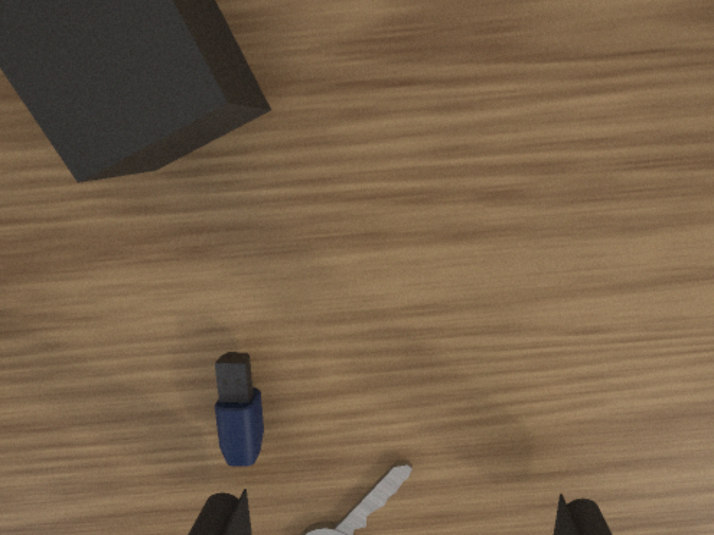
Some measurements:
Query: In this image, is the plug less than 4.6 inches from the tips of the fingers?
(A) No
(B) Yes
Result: (B)
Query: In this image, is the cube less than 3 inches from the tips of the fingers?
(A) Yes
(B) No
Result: (B)
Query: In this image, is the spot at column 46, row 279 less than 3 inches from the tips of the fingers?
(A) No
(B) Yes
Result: (A)
